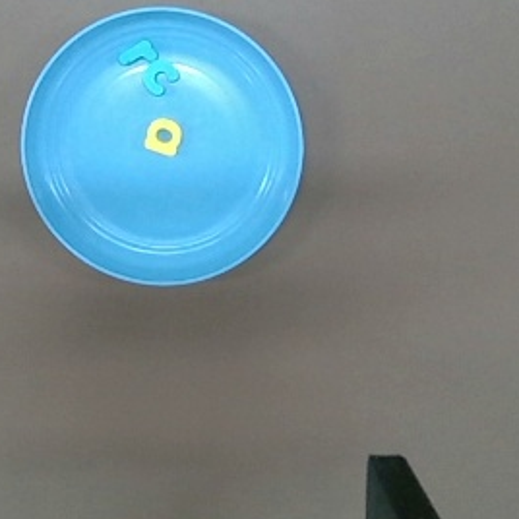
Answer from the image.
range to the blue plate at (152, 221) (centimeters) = 55.5
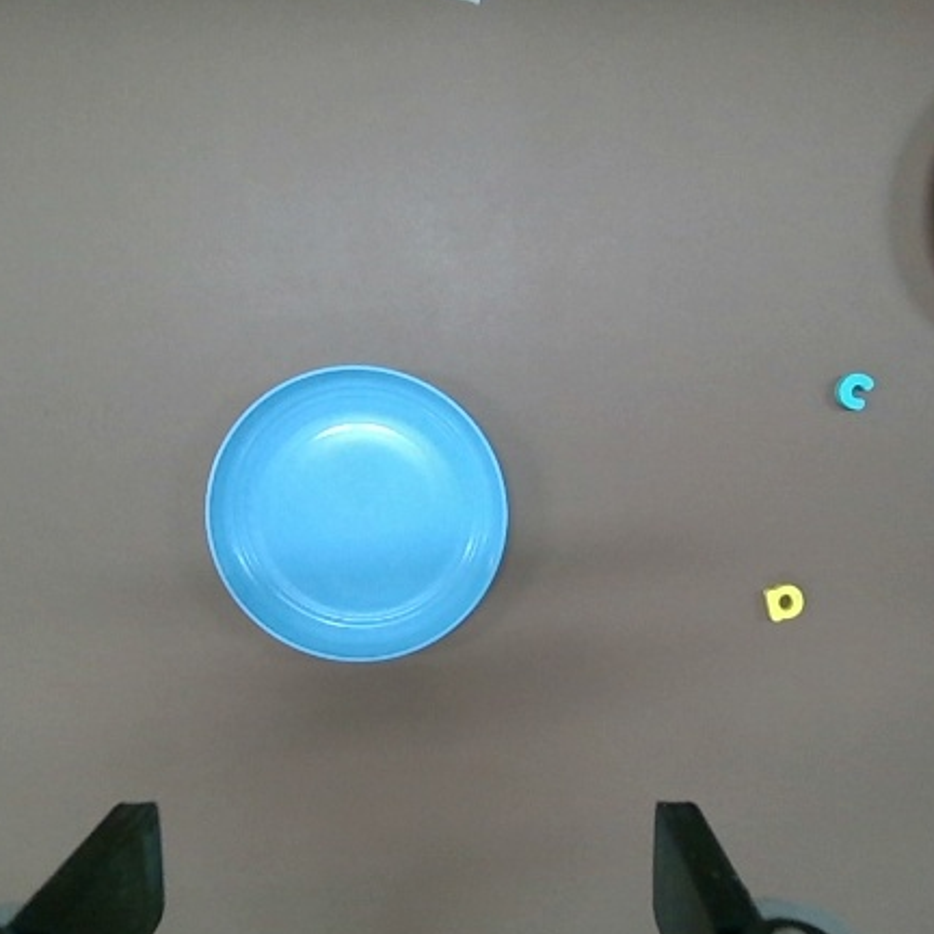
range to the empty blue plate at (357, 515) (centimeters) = 57.1
